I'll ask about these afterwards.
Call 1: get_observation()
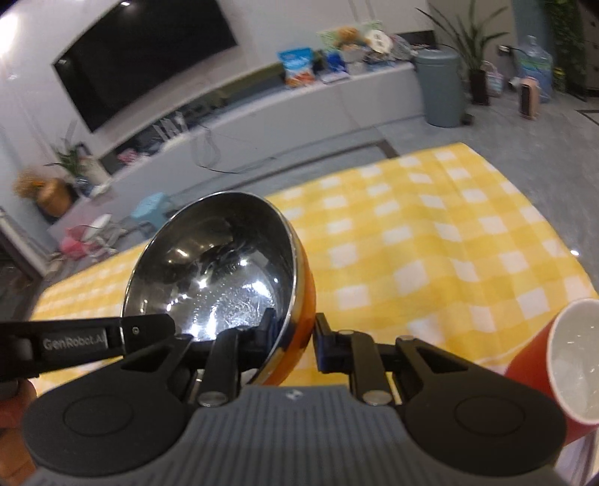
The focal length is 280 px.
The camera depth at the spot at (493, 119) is 1.144m.
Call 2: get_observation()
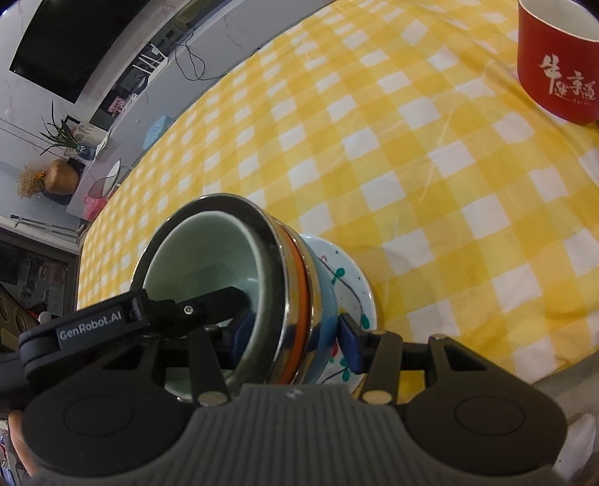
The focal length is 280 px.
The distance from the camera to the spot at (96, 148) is 1.722m.
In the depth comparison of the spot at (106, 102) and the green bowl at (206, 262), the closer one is the green bowl at (206, 262).
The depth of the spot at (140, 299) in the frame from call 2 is 0.110m.
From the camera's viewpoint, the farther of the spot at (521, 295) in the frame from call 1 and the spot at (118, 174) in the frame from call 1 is the spot at (118, 174) in the frame from call 1.
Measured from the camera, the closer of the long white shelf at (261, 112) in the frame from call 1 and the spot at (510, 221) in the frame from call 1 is the spot at (510, 221) in the frame from call 1.
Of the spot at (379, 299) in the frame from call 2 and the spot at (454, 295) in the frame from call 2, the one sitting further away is the spot at (379, 299) in the frame from call 2.
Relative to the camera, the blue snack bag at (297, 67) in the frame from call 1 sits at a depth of 1.393m.
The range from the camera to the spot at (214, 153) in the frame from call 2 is 0.376m.
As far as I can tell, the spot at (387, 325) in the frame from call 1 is 0.247m from the camera.
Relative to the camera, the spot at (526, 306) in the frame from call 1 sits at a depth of 0.196m.
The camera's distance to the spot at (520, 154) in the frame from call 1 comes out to 0.899m.
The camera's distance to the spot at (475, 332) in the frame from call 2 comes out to 0.151m.
